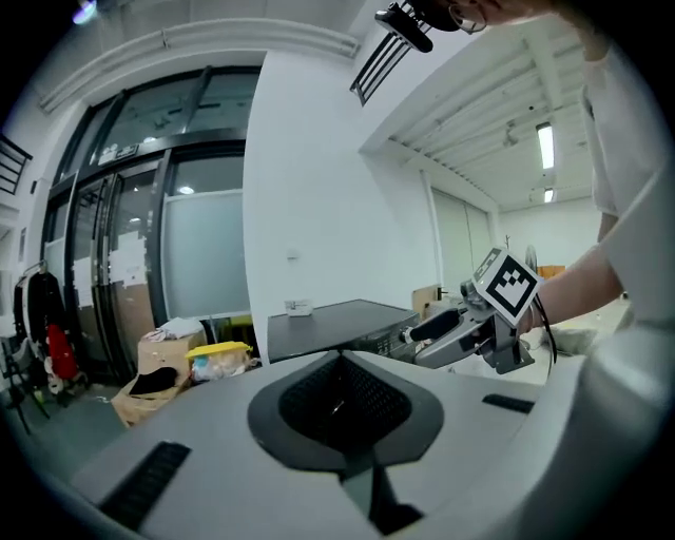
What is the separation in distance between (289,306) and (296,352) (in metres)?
0.41

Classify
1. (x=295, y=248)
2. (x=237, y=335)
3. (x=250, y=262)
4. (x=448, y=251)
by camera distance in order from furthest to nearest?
(x=448, y=251) > (x=237, y=335) > (x=295, y=248) > (x=250, y=262)

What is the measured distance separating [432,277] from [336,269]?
1536mm

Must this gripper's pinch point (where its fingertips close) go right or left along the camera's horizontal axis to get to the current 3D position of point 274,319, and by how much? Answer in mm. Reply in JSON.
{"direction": "left", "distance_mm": 359}

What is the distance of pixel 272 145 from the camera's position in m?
1.20

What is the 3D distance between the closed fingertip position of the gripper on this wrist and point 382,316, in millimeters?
621

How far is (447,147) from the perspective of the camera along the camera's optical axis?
1750 mm

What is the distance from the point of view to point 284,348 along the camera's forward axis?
0.48m

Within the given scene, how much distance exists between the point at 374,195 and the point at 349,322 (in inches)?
59.88

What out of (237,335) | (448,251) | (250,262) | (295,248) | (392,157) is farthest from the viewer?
(448,251)

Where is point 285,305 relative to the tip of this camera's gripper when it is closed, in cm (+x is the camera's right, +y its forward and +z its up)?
(-29.7, 71.8, -12.9)

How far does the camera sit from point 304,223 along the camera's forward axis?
1353 millimetres

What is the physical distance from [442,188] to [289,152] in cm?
269.9

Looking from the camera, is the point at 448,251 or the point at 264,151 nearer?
the point at 264,151

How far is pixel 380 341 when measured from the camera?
1.773 ft

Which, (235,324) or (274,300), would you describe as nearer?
(274,300)

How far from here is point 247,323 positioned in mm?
1508

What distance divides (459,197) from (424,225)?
74.55 inches

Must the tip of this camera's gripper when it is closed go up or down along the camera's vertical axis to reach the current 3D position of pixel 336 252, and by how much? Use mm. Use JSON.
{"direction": "up", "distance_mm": 234}

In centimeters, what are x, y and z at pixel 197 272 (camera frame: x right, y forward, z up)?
(-136.5, 124.8, -0.9)

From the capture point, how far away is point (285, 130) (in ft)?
4.08

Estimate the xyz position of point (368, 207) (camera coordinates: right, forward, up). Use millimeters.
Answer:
(325, 1638, 701)

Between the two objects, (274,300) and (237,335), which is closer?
(274,300)

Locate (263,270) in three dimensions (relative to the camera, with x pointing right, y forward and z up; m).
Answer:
(-0.608, 1.211, 0.010)

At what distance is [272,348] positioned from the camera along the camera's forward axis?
479mm

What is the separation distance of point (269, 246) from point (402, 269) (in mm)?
1477

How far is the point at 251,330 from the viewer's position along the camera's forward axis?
1.51 meters
